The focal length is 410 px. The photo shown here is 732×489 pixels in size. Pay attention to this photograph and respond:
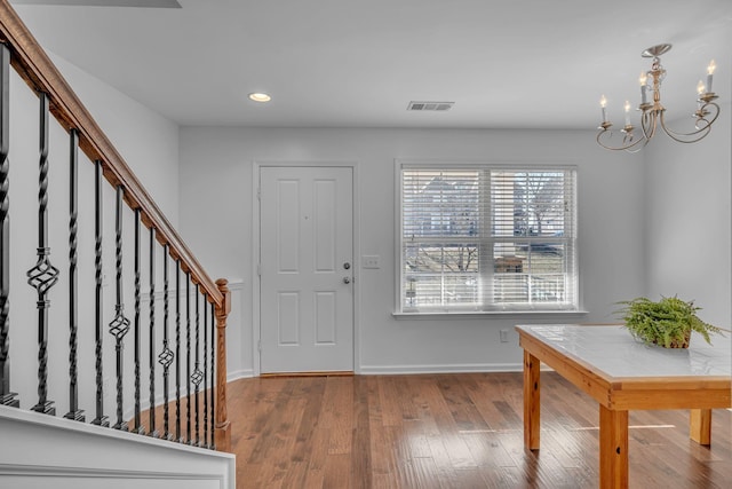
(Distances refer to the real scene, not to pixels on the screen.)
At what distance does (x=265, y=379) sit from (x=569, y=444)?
253 cm

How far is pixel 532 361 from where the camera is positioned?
2.52 meters

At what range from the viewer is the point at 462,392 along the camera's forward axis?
3480 millimetres

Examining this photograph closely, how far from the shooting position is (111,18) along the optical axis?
199 cm

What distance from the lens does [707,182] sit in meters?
3.41

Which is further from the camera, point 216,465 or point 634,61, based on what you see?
point 634,61

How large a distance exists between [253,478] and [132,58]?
8.12 feet

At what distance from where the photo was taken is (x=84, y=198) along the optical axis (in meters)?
2.56

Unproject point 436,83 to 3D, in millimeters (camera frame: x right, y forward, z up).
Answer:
(479, 2812, 1098)

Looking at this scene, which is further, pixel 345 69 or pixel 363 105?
pixel 363 105

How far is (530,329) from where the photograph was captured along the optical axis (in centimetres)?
253

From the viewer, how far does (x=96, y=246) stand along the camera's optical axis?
115 cm

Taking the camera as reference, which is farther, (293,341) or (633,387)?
(293,341)

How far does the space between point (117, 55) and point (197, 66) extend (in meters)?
0.43

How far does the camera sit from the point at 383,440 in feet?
8.68

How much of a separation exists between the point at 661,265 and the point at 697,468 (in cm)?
212

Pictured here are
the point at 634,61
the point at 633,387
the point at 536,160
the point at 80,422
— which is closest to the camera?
the point at 80,422

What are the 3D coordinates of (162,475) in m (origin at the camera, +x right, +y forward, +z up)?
(-0.66, 1.35, -0.75)

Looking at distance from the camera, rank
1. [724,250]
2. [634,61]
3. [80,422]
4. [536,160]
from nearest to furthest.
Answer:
[80,422], [634,61], [724,250], [536,160]

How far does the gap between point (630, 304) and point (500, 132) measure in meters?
2.25

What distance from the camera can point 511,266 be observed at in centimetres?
405

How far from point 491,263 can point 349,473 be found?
7.99 ft

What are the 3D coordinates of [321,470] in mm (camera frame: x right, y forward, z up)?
(-247, 2316, -1263)
